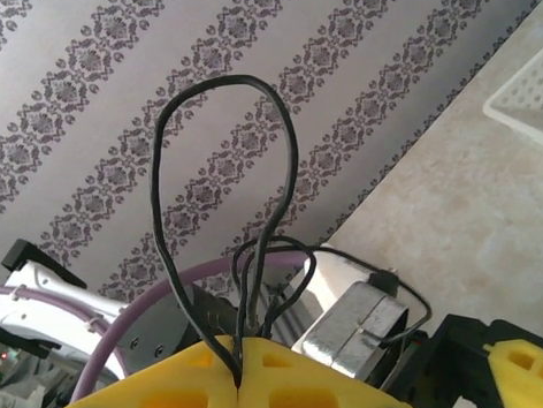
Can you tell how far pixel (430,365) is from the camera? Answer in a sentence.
The depth of pixel (430,365) is 22.7 centimetres.
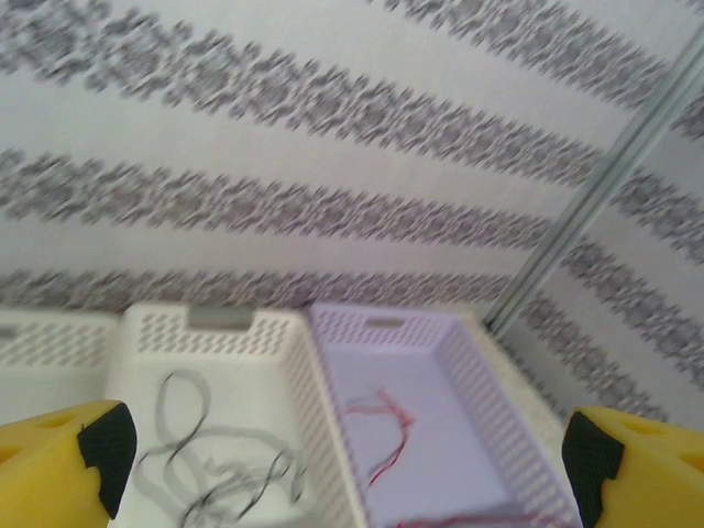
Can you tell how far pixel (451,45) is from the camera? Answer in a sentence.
The depth of pixel (451,45) is 46.3 centimetres.
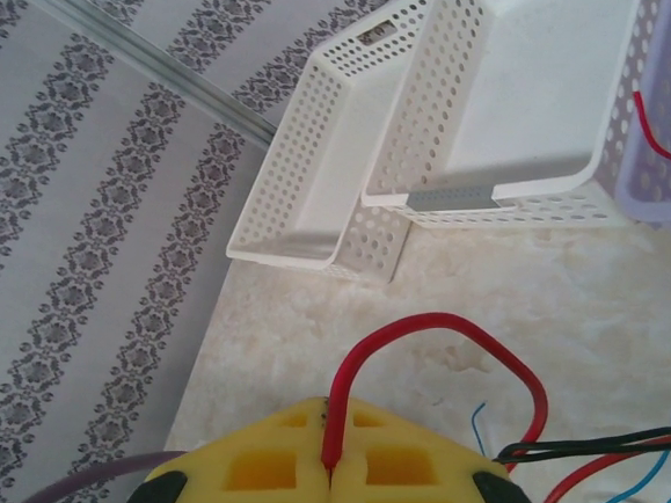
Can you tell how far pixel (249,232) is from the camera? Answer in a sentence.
The depth of pixel (249,232) is 62.7 centimetres.
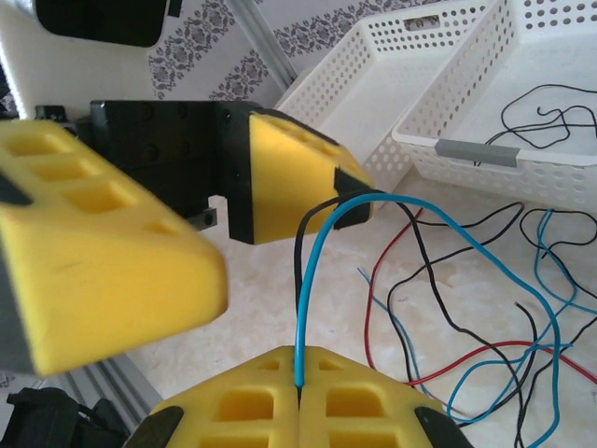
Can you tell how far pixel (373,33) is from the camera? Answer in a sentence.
The depth of pixel (373,33) is 66.2 centimetres.
